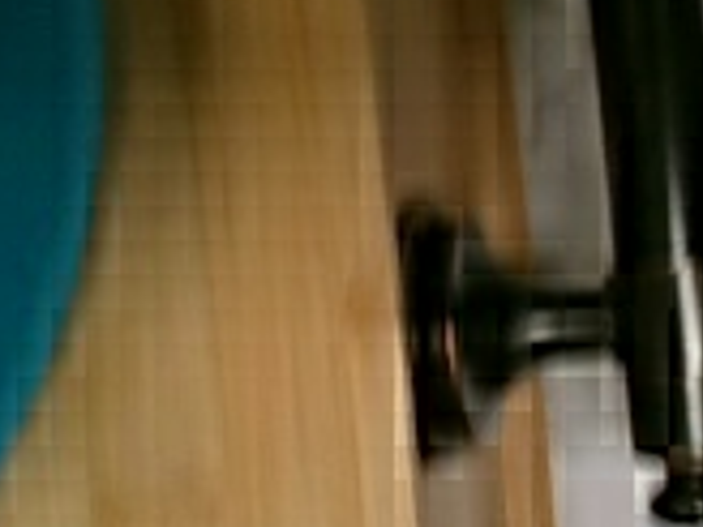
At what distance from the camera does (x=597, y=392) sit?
325mm

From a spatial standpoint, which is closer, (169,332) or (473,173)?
(169,332)

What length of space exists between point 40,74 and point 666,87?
0.10 m

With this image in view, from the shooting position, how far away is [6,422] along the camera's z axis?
0.20 m

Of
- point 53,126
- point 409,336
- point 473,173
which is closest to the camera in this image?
point 53,126

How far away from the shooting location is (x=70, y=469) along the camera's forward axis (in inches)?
8.65

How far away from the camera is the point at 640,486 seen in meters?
0.32

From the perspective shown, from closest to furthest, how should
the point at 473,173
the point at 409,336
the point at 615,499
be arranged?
the point at 409,336, the point at 473,173, the point at 615,499

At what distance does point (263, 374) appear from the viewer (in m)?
0.21

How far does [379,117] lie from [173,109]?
32 millimetres

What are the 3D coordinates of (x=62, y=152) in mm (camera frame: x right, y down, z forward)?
(-41, -16, 197)

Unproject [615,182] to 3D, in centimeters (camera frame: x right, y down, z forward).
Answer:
(4.8, -1.5, 23.6)

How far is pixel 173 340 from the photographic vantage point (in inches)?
8.39

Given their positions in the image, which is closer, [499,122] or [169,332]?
[169,332]

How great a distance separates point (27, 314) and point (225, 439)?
0.04 m

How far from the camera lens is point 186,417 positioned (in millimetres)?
213

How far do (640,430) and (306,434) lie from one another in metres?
0.07

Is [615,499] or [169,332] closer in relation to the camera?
[169,332]

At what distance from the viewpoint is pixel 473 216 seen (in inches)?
11.54

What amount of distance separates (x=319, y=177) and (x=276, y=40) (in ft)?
0.07

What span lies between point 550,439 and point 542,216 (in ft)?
0.18

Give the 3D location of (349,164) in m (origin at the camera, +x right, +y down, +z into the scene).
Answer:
(0.000, -0.015, 0.203)

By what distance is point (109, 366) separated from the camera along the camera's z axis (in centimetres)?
21.7
